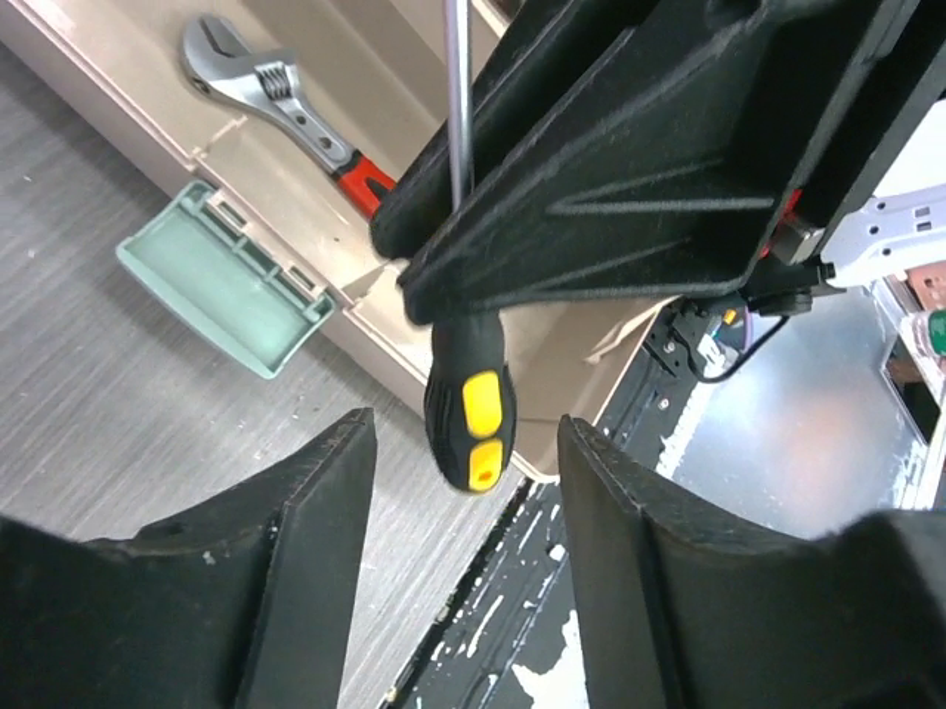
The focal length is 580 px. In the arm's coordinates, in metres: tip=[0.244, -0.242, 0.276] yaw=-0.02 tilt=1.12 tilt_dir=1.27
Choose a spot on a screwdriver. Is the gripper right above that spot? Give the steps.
Screwdriver: pixel (470, 395)
Where the gripper would land: (461, 423)
Offset right in the picture ≈ 0.000 m
Offset up in the picture ≈ 0.007 m
Picture right, in the arm's axes = (cos(yaw), sin(yaw)) = (cos(-0.02), sin(-0.02)) = (1.000, -0.020)
Picture up, in the arm's axes = (-sin(yaw), cos(yaw)) = (0.020, 1.000)
Move = offset right × picture right + offset up × picture up = 0.000 × (1.000, -0.020) + 0.007 × (0.020, 1.000) = (0.000, 0.007) m
Target = tip + move = (0.244, -0.242) + (0.000, 0.007) = (0.244, -0.235) m
Distance to move = √(0.000² + 0.007²) = 0.007 m
Lined up (within 0.02 m)? 0.007 < 0.02, so yes
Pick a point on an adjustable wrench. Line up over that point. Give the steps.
Adjustable wrench: pixel (257, 81)
Where the gripper would land: (461, 423)
Offset right in the picture ≈ -0.028 m
Offset up in the picture ≈ 0.227 m
Picture right, in the arm's axes = (cos(yaw), sin(yaw)) = (cos(-0.02), sin(-0.02)) = (1.000, -0.020)
Picture up, in the arm's axes = (-sin(yaw), cos(yaw)) = (0.020, 1.000)
Move = offset right × picture right + offset up × picture up = -0.028 × (1.000, -0.020) + 0.227 × (0.020, 1.000) = (-0.023, 0.228) m
Target = tip + move = (0.244, -0.242) + (-0.023, 0.228) = (0.221, -0.014) m
Distance to move = √((-0.023)² + 0.228²) = 0.229 m
Lined up before moving (within 0.02 m)? 0.229 ≥ 0.02, so no
